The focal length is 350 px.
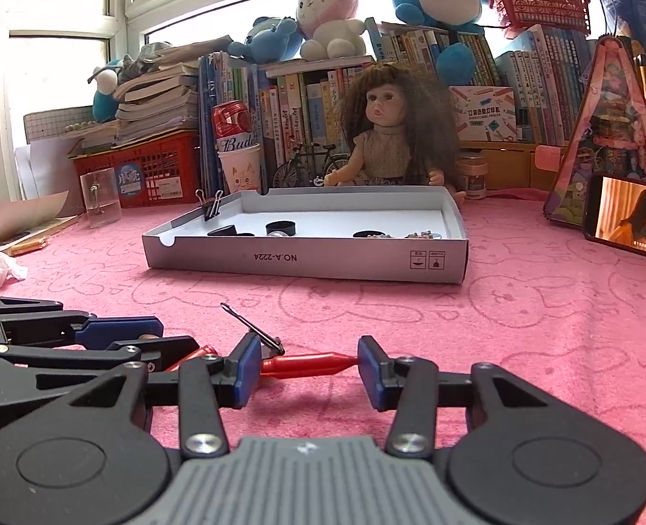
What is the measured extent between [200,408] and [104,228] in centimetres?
61.2

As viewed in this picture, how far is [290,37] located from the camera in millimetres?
632

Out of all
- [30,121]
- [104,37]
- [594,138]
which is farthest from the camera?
[104,37]

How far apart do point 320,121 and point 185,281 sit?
1.538ft

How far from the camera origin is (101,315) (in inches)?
9.74

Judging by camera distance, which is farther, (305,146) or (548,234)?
(305,146)

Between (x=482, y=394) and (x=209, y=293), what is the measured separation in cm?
24.2

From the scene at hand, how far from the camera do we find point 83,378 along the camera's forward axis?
0.104m

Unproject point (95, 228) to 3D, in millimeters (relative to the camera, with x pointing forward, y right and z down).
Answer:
(568, -430, -64)

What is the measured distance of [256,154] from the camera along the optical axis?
611mm

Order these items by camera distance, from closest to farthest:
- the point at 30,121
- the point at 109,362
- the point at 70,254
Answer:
the point at 109,362 < the point at 70,254 < the point at 30,121

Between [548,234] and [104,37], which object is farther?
[104,37]

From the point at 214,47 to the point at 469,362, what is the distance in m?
0.739

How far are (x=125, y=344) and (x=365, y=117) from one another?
49.3 cm

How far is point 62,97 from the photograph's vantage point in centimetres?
68.2

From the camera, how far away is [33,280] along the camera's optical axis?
1.088ft

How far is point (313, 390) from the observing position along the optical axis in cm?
17.0

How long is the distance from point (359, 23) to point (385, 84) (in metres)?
0.235

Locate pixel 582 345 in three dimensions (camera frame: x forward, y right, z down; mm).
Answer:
(170, 160, 51)

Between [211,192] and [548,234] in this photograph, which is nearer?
[548,234]

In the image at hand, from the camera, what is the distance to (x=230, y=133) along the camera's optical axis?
57.4 centimetres

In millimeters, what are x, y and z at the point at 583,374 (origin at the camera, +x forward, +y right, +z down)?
(148, 143, 62)

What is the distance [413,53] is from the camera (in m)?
0.575
